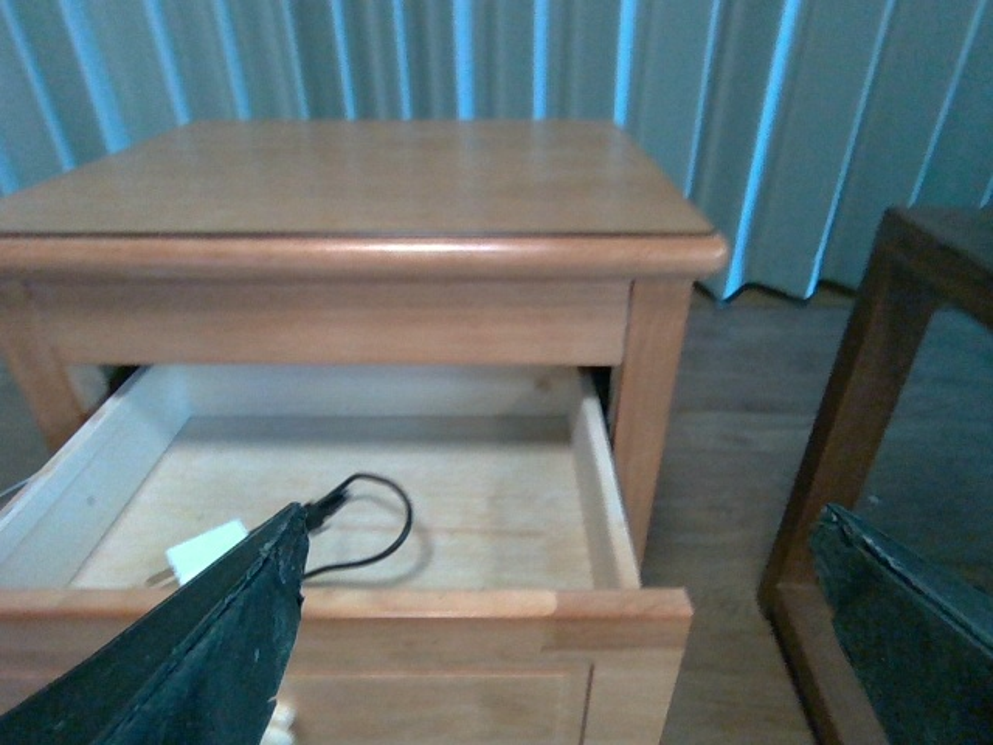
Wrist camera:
- Camera view: the drawer at pixel (x=466, y=610) left or right of the gripper?
- Left
- Along the approach axis only, how far from the fingertips to the drawer at pixel (x=466, y=610)? A rough figure will do.
- 0.10 m
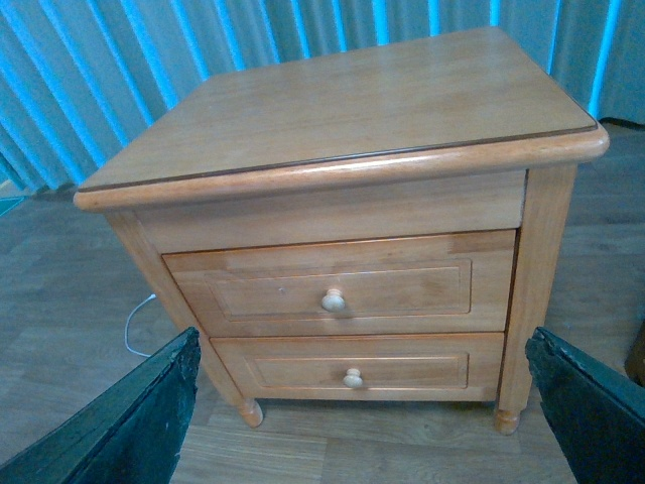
- Along the approach axis only, how far from the fingertips to the drawer at pixel (x=333, y=287)? A rough figure will do.
- 0.29 m
